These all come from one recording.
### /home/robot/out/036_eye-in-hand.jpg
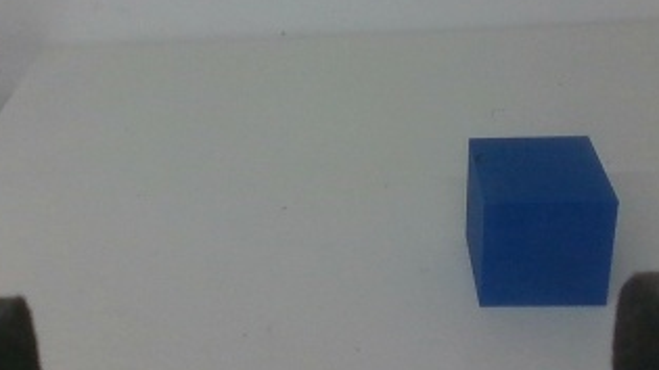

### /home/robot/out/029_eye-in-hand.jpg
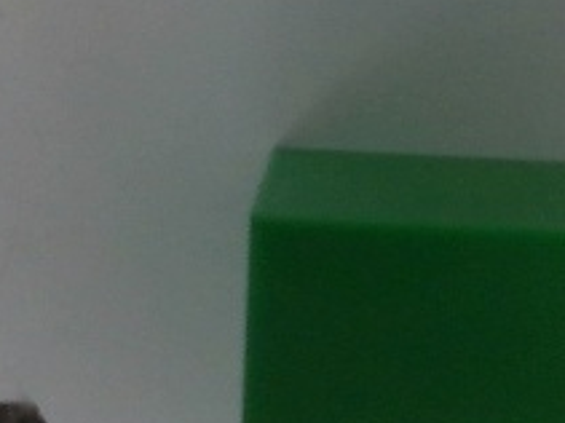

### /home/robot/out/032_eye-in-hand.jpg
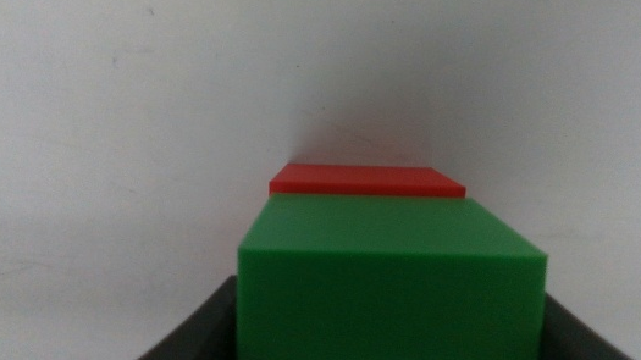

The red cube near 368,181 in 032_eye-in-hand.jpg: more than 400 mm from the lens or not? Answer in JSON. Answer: {"result": false}
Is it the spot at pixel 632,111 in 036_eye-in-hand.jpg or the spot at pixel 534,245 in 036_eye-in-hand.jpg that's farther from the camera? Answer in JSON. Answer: {"result": "spot at pixel 632,111 in 036_eye-in-hand.jpg"}
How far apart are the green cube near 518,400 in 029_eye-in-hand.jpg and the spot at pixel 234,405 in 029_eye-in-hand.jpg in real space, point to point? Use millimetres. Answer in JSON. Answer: {"result_mm": 67}
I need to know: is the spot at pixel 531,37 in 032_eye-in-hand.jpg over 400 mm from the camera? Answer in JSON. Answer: {"result": false}
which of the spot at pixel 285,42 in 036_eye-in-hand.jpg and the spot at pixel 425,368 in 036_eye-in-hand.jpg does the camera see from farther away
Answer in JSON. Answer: {"result": "spot at pixel 285,42 in 036_eye-in-hand.jpg"}
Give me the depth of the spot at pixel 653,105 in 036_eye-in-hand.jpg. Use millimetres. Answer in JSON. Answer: {"result_mm": 539}
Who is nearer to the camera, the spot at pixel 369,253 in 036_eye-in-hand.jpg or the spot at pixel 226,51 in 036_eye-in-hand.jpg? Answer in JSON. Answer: {"result": "spot at pixel 369,253 in 036_eye-in-hand.jpg"}
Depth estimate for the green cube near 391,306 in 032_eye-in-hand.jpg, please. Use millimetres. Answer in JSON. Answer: {"result_mm": 106}
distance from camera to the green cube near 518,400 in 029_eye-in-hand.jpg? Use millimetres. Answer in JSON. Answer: {"result_mm": 113}
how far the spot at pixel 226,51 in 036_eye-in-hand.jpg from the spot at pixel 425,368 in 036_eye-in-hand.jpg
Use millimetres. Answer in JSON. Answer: {"result_mm": 336}
